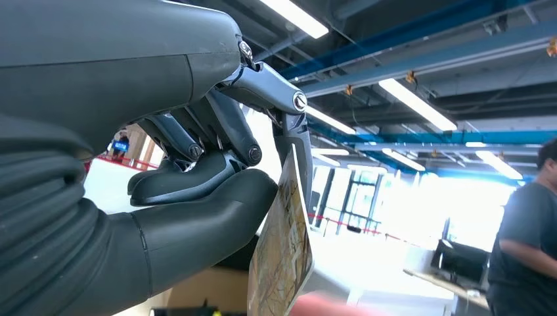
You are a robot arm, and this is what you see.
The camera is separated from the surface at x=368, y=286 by 33.9 cm.
